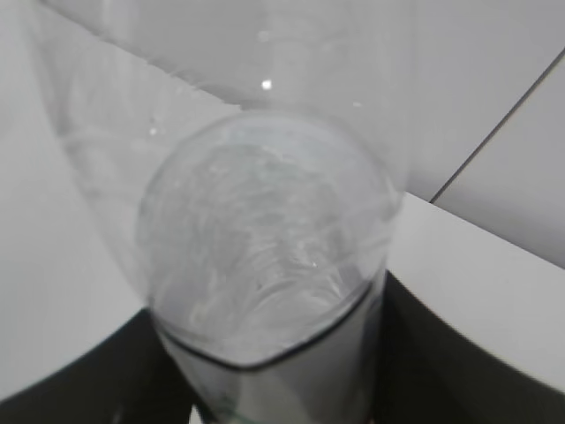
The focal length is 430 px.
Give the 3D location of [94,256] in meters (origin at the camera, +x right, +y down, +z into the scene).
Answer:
(-0.122, 0.039, 0.278)

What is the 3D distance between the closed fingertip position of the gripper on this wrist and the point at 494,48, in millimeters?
228

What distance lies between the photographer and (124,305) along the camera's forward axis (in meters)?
0.27

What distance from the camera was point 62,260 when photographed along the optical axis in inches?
10.75

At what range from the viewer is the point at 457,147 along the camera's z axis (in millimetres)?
333

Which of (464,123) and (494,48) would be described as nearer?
(494,48)

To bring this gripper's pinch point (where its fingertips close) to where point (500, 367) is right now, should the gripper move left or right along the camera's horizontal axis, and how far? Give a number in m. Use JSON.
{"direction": "right", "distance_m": 0.036}

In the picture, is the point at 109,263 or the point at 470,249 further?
the point at 470,249

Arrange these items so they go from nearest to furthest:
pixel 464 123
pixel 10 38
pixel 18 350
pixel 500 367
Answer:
pixel 500 367 → pixel 18 350 → pixel 464 123 → pixel 10 38

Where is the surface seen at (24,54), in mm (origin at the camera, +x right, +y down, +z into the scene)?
(-213, -116, 358)

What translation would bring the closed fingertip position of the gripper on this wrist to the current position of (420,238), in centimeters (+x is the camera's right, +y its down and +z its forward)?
(10.7, 0.8, 21.5)

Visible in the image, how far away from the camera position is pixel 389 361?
86mm

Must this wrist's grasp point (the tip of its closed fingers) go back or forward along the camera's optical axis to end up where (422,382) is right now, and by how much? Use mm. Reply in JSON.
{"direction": "back", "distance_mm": 54}

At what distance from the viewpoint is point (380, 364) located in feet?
0.31

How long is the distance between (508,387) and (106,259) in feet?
0.85

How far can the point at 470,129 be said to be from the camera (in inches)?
12.47

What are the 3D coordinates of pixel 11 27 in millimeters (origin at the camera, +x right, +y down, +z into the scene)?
(-232, -143, 371)

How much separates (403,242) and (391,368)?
25.6 centimetres

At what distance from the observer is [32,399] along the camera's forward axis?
0.06 meters

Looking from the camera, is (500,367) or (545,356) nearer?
(500,367)

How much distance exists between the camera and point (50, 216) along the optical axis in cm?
28.8

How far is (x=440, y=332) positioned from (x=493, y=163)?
287 mm

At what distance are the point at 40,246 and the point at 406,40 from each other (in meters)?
0.27

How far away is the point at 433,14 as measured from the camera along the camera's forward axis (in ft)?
0.88

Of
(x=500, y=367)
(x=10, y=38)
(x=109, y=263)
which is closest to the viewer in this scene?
(x=500, y=367)

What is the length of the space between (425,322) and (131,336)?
0.06 meters
